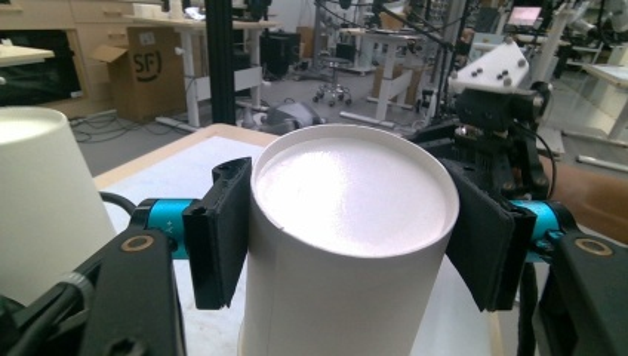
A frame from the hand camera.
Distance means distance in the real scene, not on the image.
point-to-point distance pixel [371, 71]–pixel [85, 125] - 386 cm
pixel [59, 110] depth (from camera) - 225 cm
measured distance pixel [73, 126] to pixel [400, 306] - 279 cm
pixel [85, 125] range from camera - 228 cm
